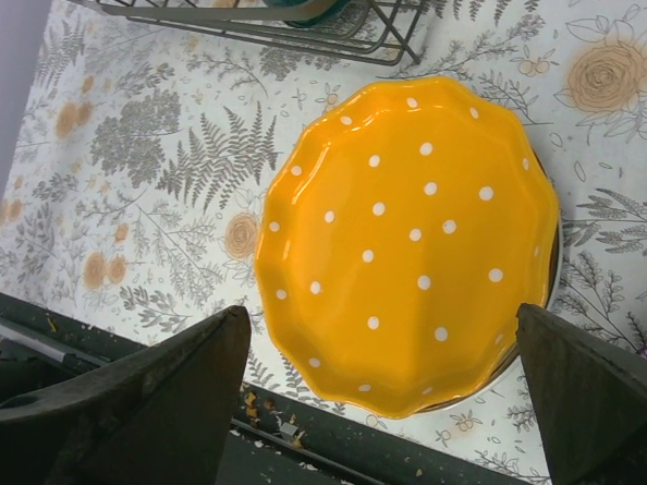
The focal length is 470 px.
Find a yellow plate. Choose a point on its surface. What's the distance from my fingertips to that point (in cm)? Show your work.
Where the fingertips would meet: at (382, 315), depth ≈ 14.9 cm
Yellow plate: at (410, 218), depth ≈ 28.1 cm
Ahead = object depth - fingertip depth = 28.1 - 14.9 = 13.2 cm
Right of the fingertips ≈ 1.6 cm
Down from the fingertips ≈ -4.1 cm
Distance = √(ahead² + right² + down²) = √(13.2² + 1.6² + (-4.1)²) = 13.9 cm
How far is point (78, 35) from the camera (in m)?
0.598
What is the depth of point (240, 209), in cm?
40.3
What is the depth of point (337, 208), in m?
0.310
